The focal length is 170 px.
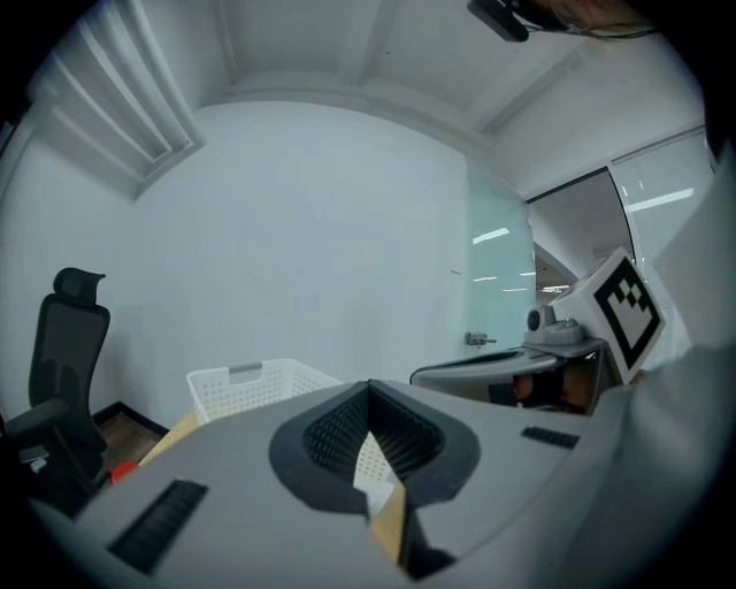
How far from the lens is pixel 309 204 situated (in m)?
0.855

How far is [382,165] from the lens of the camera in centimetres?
97.2

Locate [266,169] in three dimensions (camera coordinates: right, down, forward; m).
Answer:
(-0.600, -0.734, 0.797)

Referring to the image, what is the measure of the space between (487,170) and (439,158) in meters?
0.506

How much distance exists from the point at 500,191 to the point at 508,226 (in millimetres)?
338

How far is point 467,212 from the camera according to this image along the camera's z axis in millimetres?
1111

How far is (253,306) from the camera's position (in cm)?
76.5

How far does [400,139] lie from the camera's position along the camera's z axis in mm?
1022

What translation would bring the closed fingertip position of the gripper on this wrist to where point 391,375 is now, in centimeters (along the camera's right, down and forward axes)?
(12.0, 40.4, 81.8)

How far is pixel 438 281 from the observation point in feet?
3.373

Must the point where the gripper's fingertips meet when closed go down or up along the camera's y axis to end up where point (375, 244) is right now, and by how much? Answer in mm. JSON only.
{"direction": "up", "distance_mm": 334}

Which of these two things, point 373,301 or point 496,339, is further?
point 496,339

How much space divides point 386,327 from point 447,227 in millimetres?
779

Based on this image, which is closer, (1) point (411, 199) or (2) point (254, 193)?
(2) point (254, 193)

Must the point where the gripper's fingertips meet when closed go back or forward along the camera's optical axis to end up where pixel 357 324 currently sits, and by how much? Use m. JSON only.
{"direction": "forward", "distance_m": 0.781}

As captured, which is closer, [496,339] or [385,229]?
[385,229]

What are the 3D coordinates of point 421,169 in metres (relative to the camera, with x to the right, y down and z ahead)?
(0.371, -0.887, 1.042)

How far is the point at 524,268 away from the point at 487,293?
0.593 metres

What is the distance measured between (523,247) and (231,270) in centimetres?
216.9

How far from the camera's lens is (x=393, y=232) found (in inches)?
38.05

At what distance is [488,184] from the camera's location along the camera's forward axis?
1.162 metres

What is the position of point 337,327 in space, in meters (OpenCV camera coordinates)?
(-0.159, 0.164, 0.866)

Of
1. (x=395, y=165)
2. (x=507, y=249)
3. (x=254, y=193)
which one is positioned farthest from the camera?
(x=507, y=249)

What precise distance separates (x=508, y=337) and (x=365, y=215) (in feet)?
4.529

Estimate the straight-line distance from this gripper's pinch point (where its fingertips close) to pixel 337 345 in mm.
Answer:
797

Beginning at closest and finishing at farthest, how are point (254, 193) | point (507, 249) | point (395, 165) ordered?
point (254, 193), point (395, 165), point (507, 249)

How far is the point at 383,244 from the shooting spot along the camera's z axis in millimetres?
948
